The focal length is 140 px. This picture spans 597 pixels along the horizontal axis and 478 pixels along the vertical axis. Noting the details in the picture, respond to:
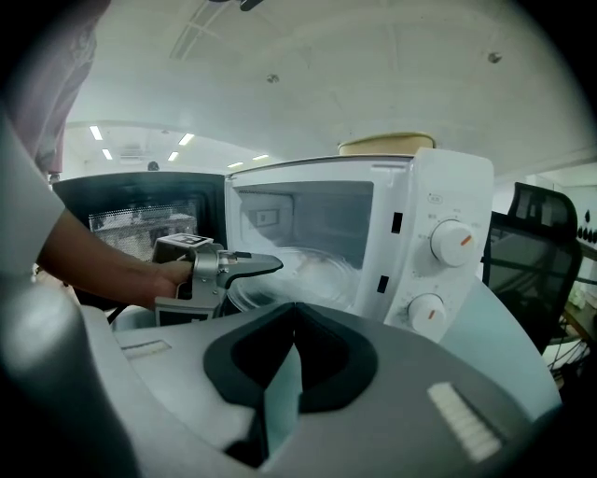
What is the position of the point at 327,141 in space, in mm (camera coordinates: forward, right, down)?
(3585, 900, -2748)

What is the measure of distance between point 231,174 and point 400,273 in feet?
1.179

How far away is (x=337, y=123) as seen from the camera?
2880mm

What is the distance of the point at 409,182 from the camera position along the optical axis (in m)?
0.129

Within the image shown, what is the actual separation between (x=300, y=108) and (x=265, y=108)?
757 mm

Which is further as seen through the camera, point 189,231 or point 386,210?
point 189,231

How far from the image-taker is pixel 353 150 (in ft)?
0.722

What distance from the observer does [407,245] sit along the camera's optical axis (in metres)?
0.134

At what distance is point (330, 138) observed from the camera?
347.3cm

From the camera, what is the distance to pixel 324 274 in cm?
30.4

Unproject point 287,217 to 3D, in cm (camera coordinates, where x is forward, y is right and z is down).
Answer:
(52.8, -3.3, -7.1)

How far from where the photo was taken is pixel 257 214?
42.3 centimetres

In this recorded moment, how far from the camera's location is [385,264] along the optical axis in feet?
0.540

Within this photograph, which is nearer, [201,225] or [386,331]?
[386,331]

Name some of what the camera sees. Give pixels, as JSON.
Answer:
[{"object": "black office chair", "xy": [541, 224]}]

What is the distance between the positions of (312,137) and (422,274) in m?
4.244

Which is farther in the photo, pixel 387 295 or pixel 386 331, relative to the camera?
pixel 387 295

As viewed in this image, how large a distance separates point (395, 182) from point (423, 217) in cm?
5.6
